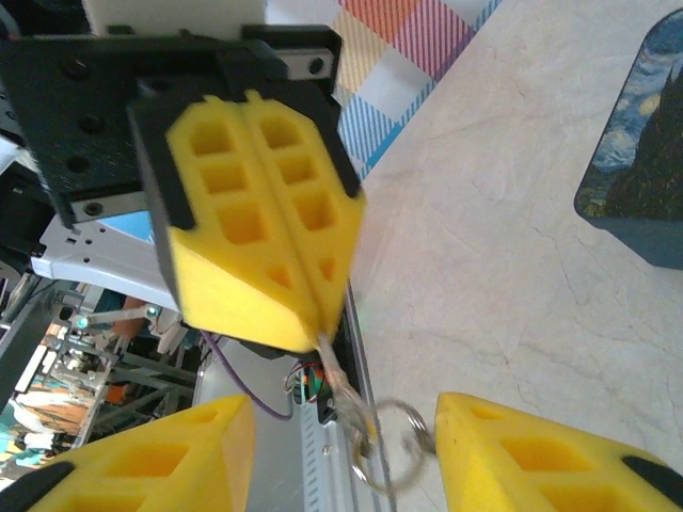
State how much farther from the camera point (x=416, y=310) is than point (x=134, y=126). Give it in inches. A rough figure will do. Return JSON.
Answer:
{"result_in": 13}
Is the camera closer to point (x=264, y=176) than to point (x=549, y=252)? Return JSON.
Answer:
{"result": true}
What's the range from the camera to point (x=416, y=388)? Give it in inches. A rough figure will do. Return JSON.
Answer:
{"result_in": 15}
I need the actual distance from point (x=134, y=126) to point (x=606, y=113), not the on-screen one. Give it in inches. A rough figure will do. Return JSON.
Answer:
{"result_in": 14}
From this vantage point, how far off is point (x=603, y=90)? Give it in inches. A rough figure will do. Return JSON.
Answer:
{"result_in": 14}
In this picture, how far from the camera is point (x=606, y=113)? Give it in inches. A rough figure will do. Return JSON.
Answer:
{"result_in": 13}
